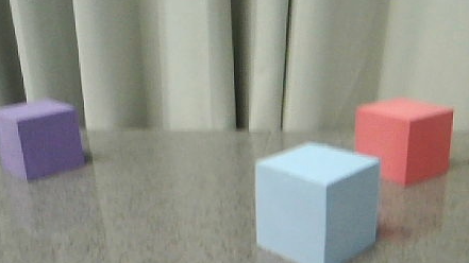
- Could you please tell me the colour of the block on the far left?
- Purple
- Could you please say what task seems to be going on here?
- No action is clearly under way, though the objects resting on the surface may be there to be picked up or arranged.
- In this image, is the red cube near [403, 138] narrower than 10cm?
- yes
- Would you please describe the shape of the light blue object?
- It is shaped like a cube, with flat faces and straight edges.
